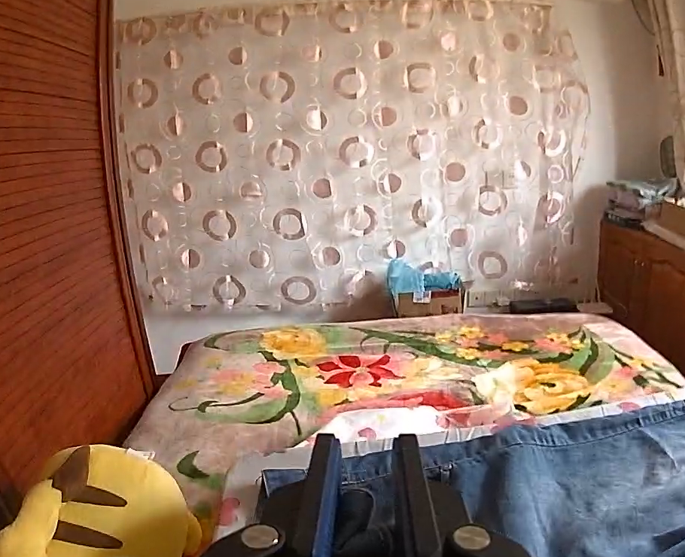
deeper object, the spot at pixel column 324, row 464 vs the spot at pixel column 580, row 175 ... spot at pixel column 580, row 175
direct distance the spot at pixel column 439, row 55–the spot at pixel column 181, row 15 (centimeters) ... 120
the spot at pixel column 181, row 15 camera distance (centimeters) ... 183
